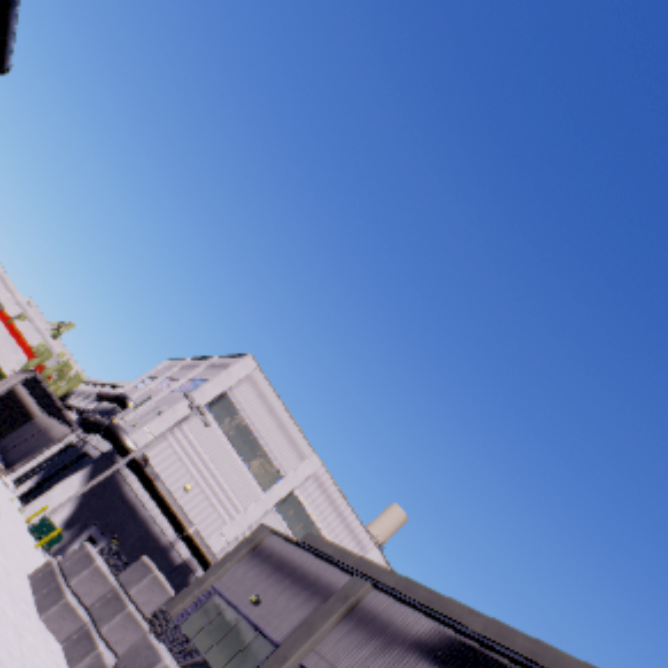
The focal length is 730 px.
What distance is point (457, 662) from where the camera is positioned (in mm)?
15883

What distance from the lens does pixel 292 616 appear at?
21.8m

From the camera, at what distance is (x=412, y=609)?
18.5m

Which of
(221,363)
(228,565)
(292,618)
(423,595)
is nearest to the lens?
(292,618)

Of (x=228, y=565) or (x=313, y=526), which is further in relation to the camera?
(x=313, y=526)

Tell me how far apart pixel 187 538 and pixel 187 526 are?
66cm

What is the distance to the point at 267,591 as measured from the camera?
24.1m

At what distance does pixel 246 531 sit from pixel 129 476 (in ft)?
26.5

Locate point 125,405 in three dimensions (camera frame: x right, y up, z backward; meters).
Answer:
(-14.78, -4.89, -59.97)

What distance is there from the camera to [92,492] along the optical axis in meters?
46.5

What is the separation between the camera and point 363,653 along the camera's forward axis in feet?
59.9

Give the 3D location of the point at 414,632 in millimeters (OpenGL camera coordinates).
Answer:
(2072, -6790, -17701)

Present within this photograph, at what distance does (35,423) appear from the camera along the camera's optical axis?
41979 mm

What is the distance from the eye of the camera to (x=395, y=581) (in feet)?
113

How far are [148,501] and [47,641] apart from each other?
27.6m

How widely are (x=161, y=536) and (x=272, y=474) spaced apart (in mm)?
7298

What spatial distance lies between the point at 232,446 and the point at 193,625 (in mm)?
24331

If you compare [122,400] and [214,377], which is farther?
[122,400]

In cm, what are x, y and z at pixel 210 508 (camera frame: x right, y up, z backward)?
(-694, -1043, -4899)

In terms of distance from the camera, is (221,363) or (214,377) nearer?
(214,377)

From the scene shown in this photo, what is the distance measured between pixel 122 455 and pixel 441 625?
31.8 meters

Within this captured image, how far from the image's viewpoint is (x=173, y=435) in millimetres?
48241

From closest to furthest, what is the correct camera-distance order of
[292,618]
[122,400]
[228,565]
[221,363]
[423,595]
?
[292,618] → [228,565] → [423,595] → [221,363] → [122,400]
